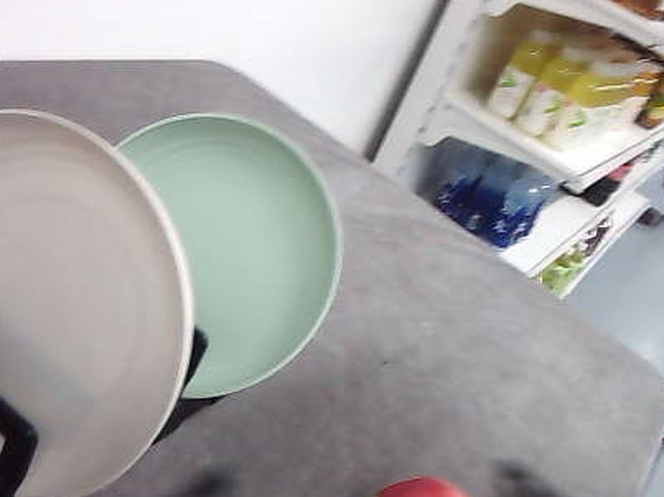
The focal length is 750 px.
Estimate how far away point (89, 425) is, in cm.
40.8
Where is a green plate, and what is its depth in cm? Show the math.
Location: (247, 201)
Edges: (210, 116), (277, 369)
Apparent size = sqrt((277 - 210)^2 + (369 - 116)^2) = 262 px
Real size ≈ 19.5 cm
Depth = focal length * real size / apparent size = 750 * 19.5 / 262 = 55.8 cm
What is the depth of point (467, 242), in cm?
99.7
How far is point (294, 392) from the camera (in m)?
0.604
